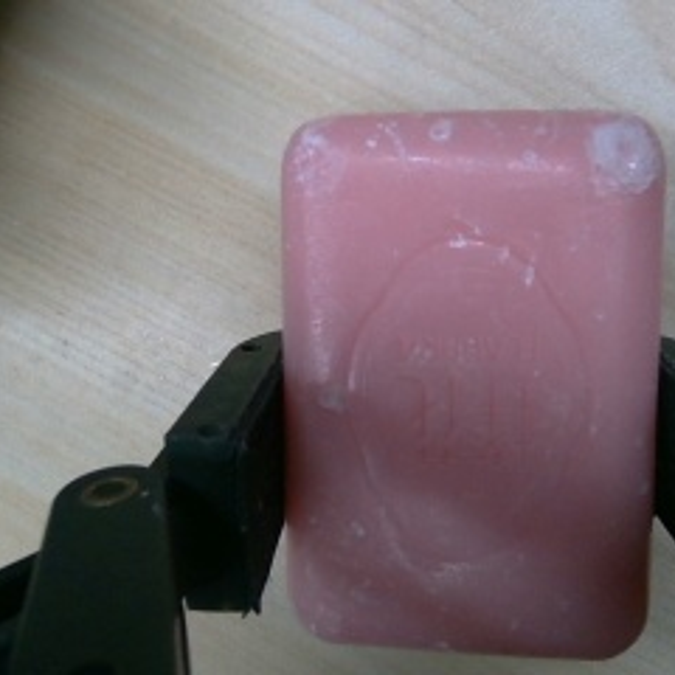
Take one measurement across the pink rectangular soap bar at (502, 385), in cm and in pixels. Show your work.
Actual span ≈ 4.9 cm
Opposite edges: (288, 385), (656, 385)
Span in the image = 656 - 288 = 368 px
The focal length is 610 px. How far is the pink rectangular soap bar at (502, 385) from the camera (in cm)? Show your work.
Depth = focal length * actual span / span in the image = 610 * 4.9 / 368 = 8.1 cm
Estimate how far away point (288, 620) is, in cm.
13.0
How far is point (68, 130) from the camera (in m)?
0.122
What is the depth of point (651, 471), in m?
0.083
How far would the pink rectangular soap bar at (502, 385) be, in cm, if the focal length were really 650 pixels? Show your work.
Depth = focal length * actual span / span in the image = 650 * 4.9 / 368 = 8.7 cm
